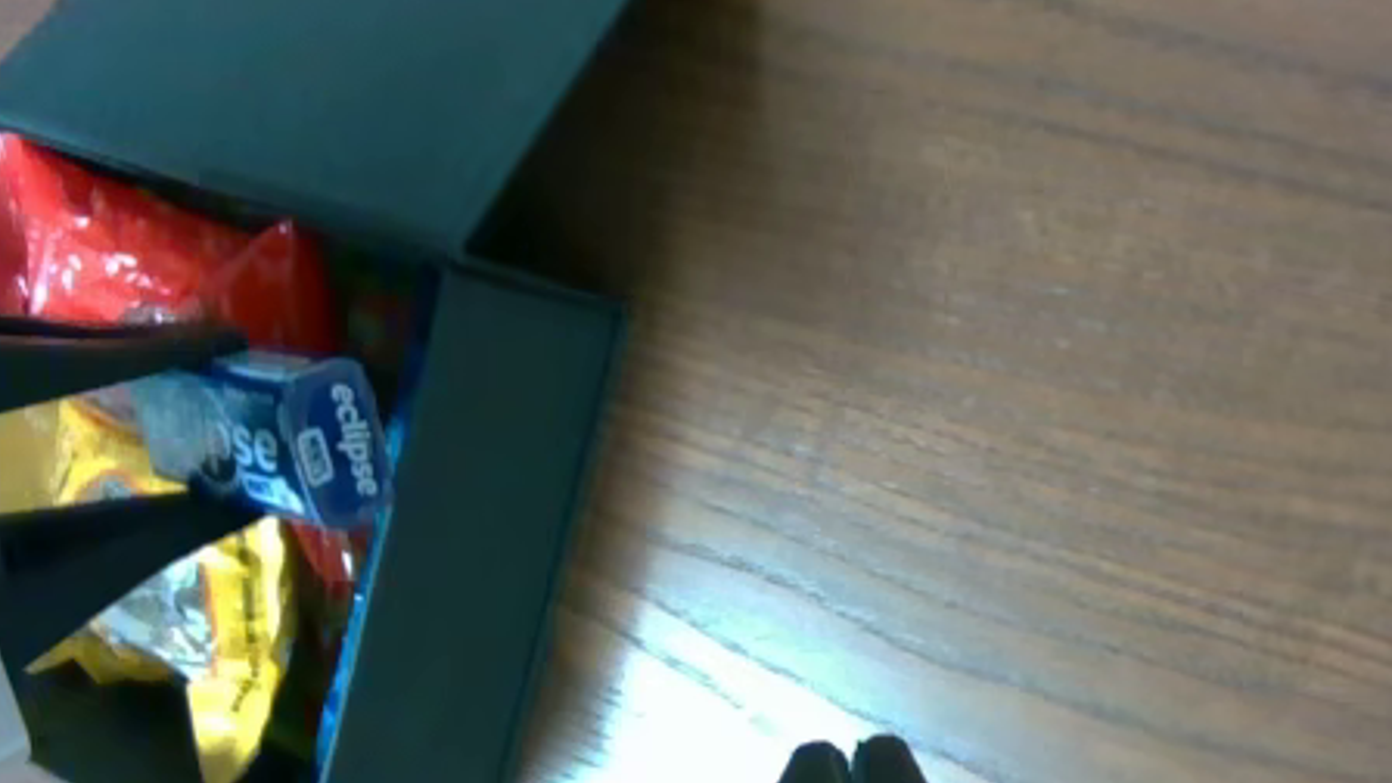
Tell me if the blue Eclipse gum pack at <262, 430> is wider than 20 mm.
Yep
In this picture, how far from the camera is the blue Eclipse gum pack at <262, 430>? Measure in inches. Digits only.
9.5
